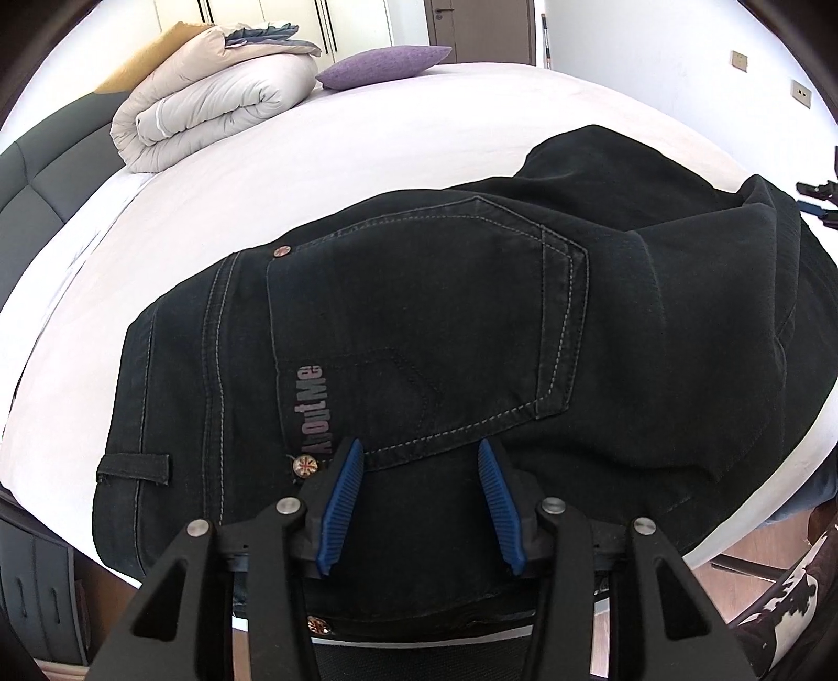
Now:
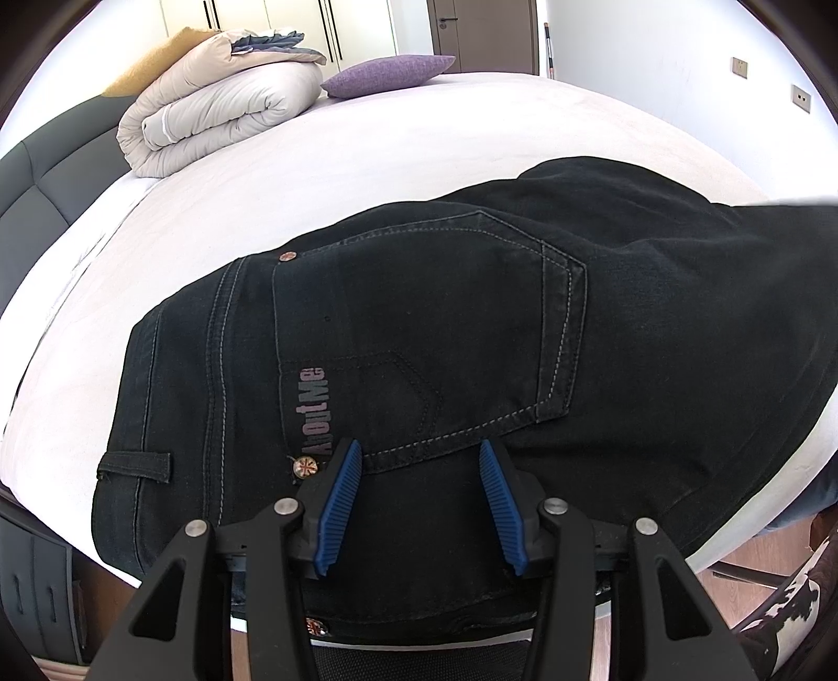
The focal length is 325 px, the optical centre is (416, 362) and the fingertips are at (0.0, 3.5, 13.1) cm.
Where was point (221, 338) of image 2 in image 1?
[217, 336]
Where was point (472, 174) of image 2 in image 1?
[469, 164]
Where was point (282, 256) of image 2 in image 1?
[276, 251]
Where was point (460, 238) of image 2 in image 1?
[457, 227]
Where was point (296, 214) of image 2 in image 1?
[291, 209]
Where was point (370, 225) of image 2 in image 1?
[365, 215]
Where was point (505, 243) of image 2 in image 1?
[503, 230]
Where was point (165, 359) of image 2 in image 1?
[160, 359]
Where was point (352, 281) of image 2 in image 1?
[348, 276]
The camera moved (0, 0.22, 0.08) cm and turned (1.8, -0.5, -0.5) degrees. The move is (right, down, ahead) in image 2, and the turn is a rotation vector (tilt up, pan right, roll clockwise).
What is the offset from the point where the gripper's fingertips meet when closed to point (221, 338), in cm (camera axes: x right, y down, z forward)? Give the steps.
In image 1: (217, 336)
Lens distortion: too large to triangulate
Estimated depth ~ 13.7 cm
Right of the camera ~ -9.5 cm
Down from the camera ~ -1.2 cm
Offset = (right, down, depth) - fingertips = (-9.5, -1.2, 13.7) - (0.0, 3.5, 13.1) = (-9.5, -4.7, 0.6) cm
Between the fingers? no
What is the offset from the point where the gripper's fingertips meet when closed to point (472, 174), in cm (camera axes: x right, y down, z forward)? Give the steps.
In image 1: (469, 164)
Lens distortion: too large to triangulate
Estimated depth ~ 24.2 cm
Right of the camera ~ 4.8 cm
Down from the camera ~ -16.2 cm
Offset = (right, down, depth) - fingertips = (4.8, -16.2, 24.2) - (0.0, 3.5, 13.1) = (4.8, -19.7, 11.1) cm
Between the fingers? no
